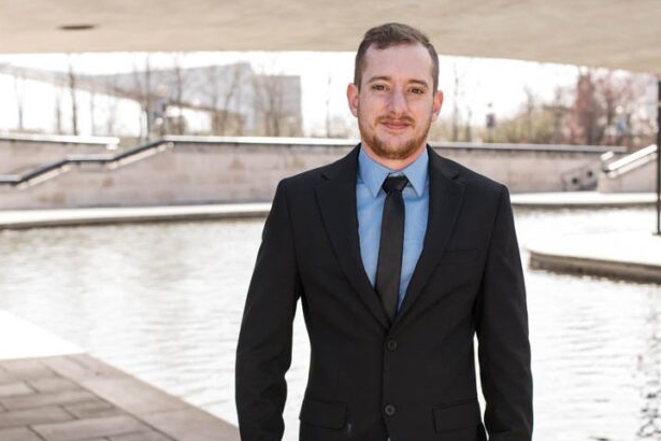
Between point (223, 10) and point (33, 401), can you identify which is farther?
point (223, 10)

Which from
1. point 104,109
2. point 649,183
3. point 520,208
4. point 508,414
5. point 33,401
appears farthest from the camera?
point 104,109

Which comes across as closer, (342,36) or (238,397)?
(238,397)

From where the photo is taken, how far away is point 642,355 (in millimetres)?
11155

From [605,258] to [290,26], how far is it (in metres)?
8.17

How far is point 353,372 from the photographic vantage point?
9.02ft

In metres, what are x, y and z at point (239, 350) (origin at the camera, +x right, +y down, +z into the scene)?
(-0.22, 0.32, 2.86)

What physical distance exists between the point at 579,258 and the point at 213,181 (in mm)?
25528

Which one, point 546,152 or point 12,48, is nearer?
point 12,48

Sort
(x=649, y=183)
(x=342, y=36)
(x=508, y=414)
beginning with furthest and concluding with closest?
(x=649, y=183)
(x=342, y=36)
(x=508, y=414)

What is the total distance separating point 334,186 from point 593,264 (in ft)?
51.2

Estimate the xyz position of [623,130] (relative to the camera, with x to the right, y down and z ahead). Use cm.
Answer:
(1450, -444, 5710)

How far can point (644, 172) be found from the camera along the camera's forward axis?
154 feet

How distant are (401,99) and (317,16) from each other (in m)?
8.24

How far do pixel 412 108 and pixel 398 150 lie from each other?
0.11 metres

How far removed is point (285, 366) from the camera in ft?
9.53

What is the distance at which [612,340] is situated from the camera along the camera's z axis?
12.0 meters

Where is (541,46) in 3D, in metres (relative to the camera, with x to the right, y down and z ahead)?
(2.44, -2.01, 13.46)

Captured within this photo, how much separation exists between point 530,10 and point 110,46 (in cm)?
528

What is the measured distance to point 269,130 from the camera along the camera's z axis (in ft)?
193

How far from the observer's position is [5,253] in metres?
23.0

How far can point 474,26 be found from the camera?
37.7 ft

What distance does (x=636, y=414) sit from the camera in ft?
29.0
